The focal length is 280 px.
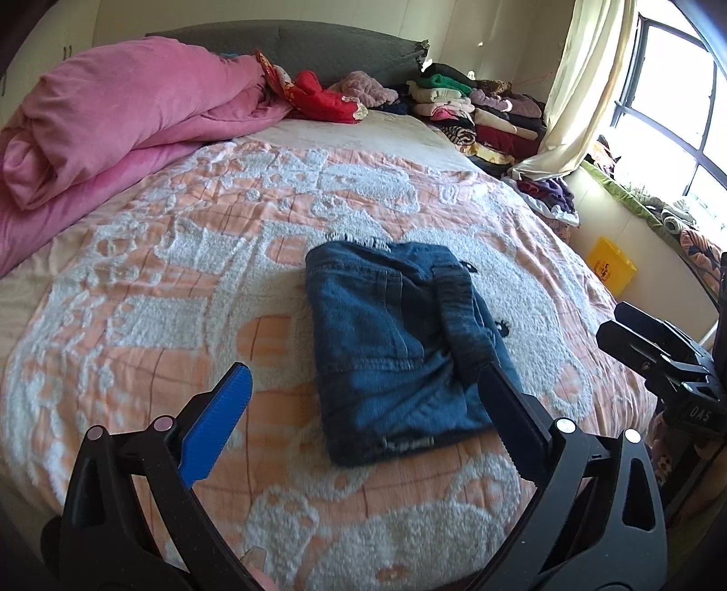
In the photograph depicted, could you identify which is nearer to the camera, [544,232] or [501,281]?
[501,281]

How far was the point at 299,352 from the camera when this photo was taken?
0.222 m

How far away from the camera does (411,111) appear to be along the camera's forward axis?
155.1cm

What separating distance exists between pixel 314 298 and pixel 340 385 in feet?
0.246

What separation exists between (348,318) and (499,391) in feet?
0.429

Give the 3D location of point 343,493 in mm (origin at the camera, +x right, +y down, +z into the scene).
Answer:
(-13, 140, 155)

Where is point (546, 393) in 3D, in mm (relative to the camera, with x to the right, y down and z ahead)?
(199, 112, 239)

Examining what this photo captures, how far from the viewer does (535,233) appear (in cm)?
52.9

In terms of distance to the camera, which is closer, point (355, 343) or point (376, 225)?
point (355, 343)

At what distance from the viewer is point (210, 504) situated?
125mm

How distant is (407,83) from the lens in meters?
1.601

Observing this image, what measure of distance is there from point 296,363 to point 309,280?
70 mm

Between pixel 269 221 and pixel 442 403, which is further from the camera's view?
pixel 269 221

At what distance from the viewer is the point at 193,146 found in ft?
1.684

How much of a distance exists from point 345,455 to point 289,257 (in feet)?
0.717

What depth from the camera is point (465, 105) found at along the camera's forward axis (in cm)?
139.3

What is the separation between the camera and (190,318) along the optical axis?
0.724 ft

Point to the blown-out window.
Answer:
[673,91]
